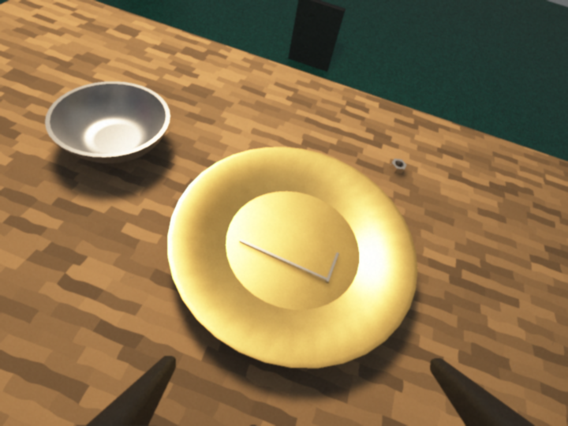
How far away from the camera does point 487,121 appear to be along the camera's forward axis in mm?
2103

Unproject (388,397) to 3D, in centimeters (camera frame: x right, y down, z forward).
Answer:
(6.4, 11.3, 21.1)

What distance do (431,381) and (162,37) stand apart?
429 millimetres

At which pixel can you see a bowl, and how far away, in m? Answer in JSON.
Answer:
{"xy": [108, 121], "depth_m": 0.302}

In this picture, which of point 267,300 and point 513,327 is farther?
point 513,327

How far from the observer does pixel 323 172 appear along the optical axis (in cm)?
29.6

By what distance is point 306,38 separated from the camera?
6.625 feet

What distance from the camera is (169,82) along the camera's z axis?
35.4 cm

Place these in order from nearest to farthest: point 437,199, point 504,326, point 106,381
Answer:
point 106,381, point 504,326, point 437,199

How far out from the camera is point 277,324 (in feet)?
0.709

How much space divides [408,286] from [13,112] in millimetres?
353

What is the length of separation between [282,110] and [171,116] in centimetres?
11.1

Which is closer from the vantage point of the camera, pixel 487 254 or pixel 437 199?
pixel 487 254

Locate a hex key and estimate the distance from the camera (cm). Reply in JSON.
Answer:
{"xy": [295, 265], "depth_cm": 24.6}

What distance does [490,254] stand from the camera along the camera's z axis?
28.9cm

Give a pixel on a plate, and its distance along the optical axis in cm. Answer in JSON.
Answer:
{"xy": [304, 232], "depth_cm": 26.7}

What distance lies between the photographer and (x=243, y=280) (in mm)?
236

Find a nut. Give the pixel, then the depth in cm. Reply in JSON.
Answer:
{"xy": [397, 166], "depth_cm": 33.4}

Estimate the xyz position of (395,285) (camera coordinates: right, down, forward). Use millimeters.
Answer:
(78, 51, 241)

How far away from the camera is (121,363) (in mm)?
199

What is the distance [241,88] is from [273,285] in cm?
22.6
